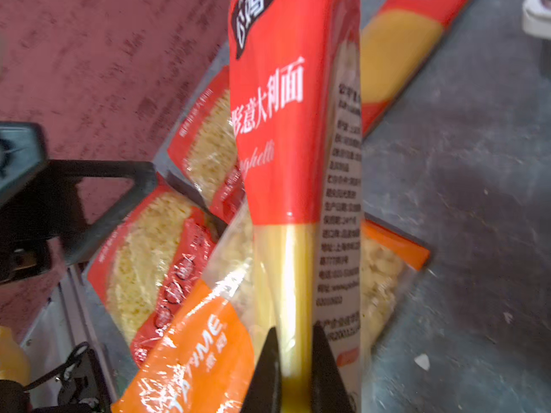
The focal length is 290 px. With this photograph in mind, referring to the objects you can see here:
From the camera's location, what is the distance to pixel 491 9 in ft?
0.805

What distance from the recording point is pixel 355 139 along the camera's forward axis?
0.087 metres

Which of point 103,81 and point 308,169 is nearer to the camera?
point 308,169

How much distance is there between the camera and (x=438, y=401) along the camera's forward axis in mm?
186

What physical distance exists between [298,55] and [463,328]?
7.83 inches

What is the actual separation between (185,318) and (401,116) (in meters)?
0.265

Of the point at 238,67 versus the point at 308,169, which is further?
the point at 238,67

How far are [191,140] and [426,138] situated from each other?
28.8 cm

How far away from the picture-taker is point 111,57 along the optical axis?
1.625ft

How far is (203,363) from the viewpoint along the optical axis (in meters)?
0.247

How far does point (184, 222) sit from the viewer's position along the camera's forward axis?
0.332m

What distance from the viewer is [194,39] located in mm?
569

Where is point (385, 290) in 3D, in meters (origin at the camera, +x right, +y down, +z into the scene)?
(0.081, 0.056, 0.209)

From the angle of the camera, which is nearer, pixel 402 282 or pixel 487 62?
pixel 402 282

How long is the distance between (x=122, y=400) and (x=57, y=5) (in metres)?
0.510

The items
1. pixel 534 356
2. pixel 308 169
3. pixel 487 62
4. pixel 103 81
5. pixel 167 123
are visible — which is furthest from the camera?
pixel 167 123

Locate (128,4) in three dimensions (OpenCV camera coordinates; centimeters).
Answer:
(-25.2, -32.7, 48.1)

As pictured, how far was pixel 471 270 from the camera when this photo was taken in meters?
0.195

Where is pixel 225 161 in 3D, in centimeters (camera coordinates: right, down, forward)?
(-5.9, -5.2, 34.8)

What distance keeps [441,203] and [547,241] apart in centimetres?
6.6

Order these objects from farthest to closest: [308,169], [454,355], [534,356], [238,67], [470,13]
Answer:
[470,13], [454,355], [534,356], [238,67], [308,169]

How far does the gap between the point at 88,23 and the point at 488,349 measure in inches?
24.88

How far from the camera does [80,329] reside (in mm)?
470
